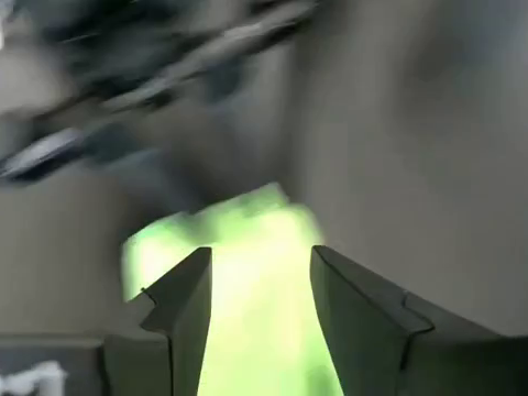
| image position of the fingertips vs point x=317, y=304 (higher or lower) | higher |
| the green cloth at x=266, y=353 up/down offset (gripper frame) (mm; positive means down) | 83 |
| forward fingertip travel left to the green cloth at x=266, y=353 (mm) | 49 |
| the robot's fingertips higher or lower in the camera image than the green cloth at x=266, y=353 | higher |
